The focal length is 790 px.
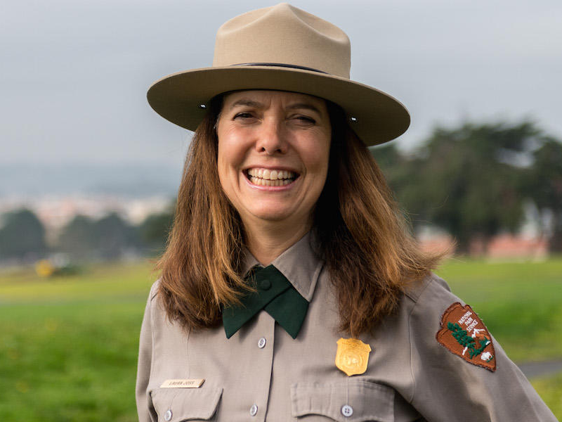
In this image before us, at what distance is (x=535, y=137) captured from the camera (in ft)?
160

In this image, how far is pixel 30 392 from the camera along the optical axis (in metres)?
8.01

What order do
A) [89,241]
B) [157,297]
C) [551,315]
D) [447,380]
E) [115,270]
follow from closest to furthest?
[447,380], [157,297], [551,315], [115,270], [89,241]

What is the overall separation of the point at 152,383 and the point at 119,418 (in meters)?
5.46

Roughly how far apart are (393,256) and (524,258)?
1630 inches

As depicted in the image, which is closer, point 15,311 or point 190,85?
point 190,85

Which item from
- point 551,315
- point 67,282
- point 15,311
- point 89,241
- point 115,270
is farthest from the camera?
point 89,241

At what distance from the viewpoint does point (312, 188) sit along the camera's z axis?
2198 mm

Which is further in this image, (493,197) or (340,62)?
(493,197)

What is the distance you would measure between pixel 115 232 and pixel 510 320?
66.0 metres

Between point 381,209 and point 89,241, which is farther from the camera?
point 89,241

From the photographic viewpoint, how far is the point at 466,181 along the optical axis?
48096mm

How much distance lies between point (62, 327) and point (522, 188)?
39030mm

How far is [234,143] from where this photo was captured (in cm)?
221

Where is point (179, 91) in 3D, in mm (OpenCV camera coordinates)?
(-304, -359, 2360)

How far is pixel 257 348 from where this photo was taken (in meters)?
2.21

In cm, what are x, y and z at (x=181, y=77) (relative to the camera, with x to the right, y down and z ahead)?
(-29, -38, 226)

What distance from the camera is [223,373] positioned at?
2.22 m

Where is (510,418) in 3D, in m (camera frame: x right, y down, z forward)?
(0.59, 0.54, 2.07)

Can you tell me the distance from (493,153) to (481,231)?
4961mm

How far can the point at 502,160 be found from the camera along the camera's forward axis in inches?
1939

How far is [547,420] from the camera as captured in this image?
213 centimetres

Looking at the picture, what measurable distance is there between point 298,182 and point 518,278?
938 inches
